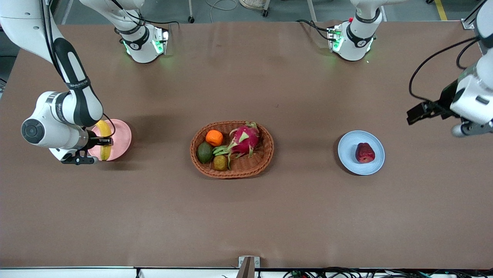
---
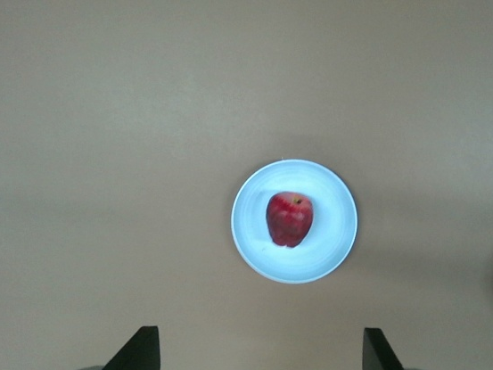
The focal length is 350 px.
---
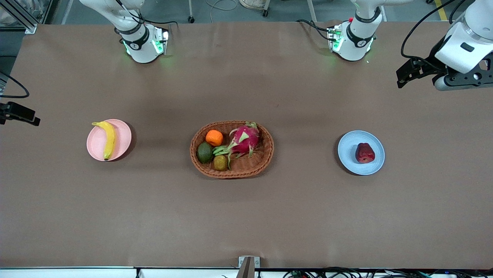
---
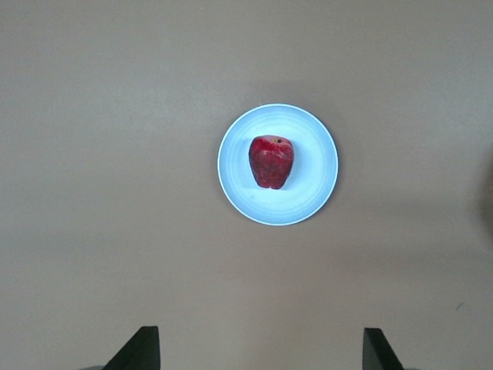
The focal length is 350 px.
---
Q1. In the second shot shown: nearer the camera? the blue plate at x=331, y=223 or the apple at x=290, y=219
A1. The apple

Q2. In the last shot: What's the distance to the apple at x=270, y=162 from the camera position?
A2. Roughly 512 mm

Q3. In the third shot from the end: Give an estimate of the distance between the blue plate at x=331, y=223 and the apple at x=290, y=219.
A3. Roughly 102 mm

